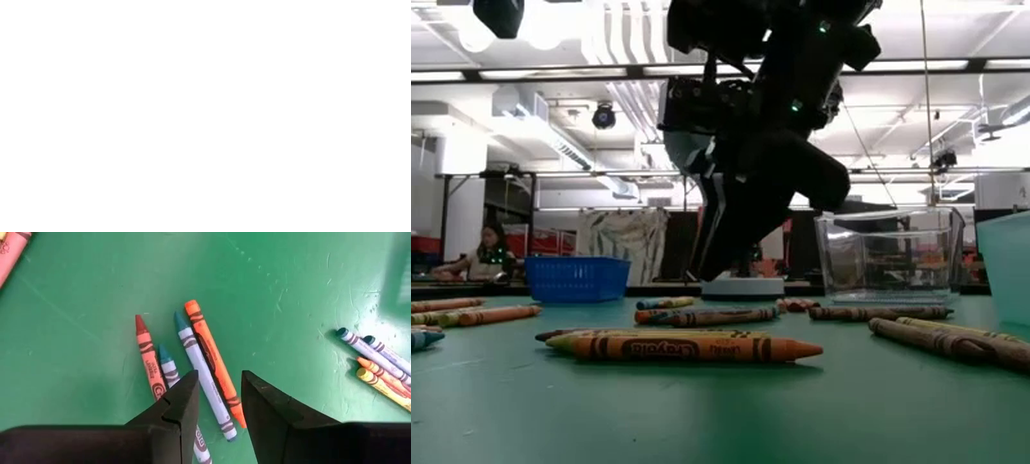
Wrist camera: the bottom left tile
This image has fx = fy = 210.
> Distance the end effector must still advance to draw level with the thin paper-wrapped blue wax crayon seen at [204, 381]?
0.022 meters from the fingertips.
